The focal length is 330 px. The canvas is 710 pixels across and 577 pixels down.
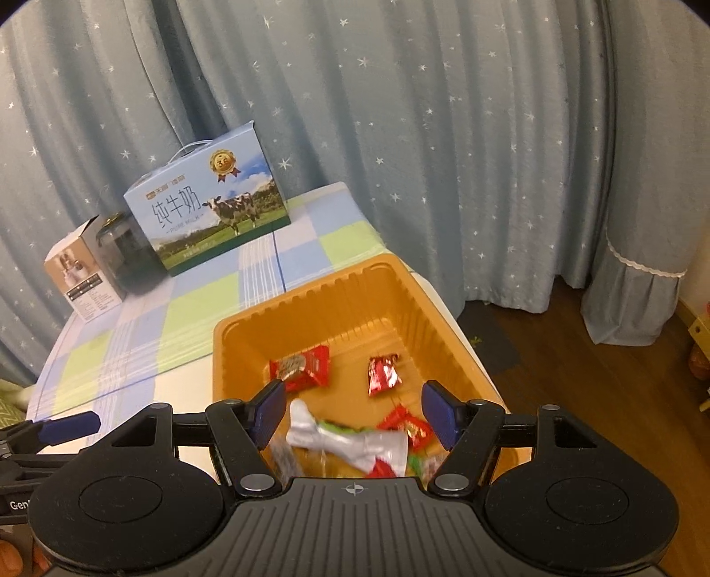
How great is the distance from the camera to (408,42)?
0.608 m

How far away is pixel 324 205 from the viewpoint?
634 millimetres

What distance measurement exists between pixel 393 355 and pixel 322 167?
577 mm

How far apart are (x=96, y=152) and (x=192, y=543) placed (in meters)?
0.926

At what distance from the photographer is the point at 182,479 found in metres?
0.053

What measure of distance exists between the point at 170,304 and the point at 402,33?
783mm

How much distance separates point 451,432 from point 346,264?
38.5cm

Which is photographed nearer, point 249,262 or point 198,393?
point 198,393

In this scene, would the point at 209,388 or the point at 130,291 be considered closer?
the point at 209,388

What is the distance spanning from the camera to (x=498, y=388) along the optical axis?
1.055m

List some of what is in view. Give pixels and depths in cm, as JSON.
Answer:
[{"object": "orange plastic tray", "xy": [249, 329], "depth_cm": 34.7}, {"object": "blue milk carton box", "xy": [209, 218], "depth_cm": 55.4}, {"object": "red candy packet", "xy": [306, 366], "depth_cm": 31.7}, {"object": "silver-ended wrapped snack", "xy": [346, 442], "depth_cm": 25.0}, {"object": "smaller red candy", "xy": [383, 375], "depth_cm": 30.4}, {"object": "wooden floor", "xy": [621, 377], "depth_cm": 90.9}]

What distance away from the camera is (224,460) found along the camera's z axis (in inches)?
2.48

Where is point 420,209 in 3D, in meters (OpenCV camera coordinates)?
(0.180, -0.268, 0.876)

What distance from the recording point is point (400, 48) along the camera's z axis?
1.964 feet

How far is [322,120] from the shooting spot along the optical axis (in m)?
0.668

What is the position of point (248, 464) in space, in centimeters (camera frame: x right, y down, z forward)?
(-2.2, 3.3, 6.2)

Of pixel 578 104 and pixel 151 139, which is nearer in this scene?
pixel 151 139

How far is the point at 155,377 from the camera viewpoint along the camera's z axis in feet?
1.315
